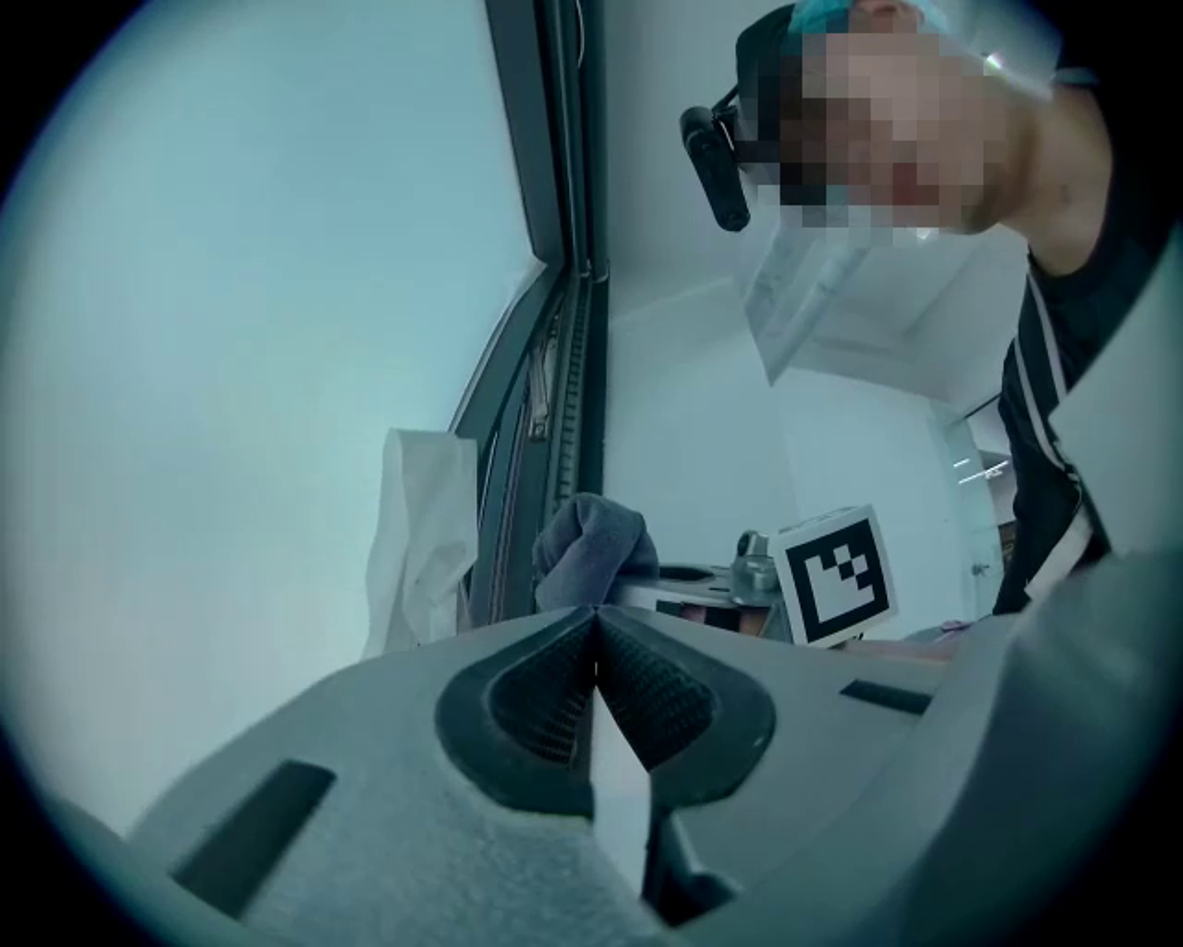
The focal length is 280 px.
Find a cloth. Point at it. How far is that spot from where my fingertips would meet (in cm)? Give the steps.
Where the fingertips would meet: at (610, 598), depth ≈ 11.0 cm
Cloth: at (597, 541), depth ≈ 17.4 cm
Ahead = object depth − fingertip depth = 17.4 − 11.0 = 6.4 cm
Right of the fingertips ≈ -0.4 cm
Down from the fingertips ≈ -0.8 cm
Total distance = √(ahead² + right² + down²) = √(6.4² + (-0.4)² + (-0.8)²) = 6.5 cm
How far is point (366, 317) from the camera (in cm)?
16.9
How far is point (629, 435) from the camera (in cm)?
36.2
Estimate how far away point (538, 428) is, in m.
0.32
